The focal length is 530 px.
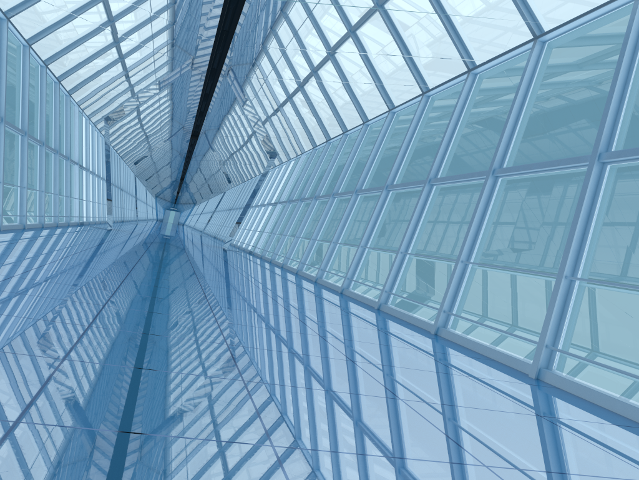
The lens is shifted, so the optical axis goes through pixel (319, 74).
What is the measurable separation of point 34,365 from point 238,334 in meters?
2.07

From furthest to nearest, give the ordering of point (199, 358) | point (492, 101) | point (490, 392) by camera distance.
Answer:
1. point (492, 101)
2. point (490, 392)
3. point (199, 358)

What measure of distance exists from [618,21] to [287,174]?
40.6 meters

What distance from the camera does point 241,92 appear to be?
1163 cm

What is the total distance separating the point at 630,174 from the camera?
4549cm

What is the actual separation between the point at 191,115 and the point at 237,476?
13.1 m

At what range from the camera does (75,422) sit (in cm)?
210

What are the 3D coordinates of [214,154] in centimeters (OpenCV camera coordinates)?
(-457, 345, 2295)

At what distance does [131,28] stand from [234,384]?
290 inches

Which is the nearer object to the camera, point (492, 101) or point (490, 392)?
point (490, 392)

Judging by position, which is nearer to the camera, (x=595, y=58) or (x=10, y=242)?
(x=10, y=242)

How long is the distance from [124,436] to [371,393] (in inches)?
70.5

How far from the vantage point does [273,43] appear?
8.34 meters

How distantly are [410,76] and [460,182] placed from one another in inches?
106

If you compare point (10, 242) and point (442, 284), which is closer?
point (10, 242)

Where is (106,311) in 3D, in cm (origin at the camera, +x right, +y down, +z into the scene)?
(-180, 199, 445)

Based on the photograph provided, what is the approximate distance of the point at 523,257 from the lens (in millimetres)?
38533

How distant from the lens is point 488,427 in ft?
9.99

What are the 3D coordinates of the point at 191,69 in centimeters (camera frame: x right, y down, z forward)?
(-250, -12, 1030)

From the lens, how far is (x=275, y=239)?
106 feet

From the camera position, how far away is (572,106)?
4579 cm

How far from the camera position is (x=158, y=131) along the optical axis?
65.0ft

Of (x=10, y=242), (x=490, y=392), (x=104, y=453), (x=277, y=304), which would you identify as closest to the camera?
(x=104, y=453)
